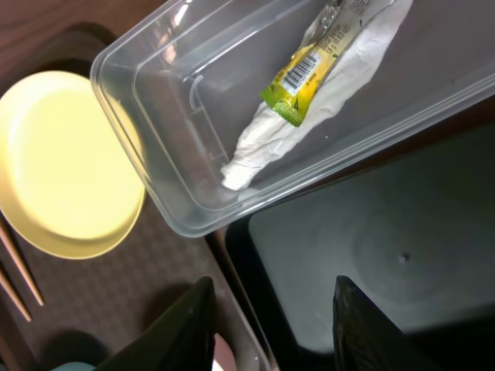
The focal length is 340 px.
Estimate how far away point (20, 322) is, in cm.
39.7
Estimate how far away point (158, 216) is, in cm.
33.4
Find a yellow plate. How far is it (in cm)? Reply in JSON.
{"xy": [68, 190], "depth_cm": 34.9}
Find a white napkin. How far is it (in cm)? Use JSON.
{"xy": [269, 138], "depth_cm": 27.8}
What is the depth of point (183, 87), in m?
0.304
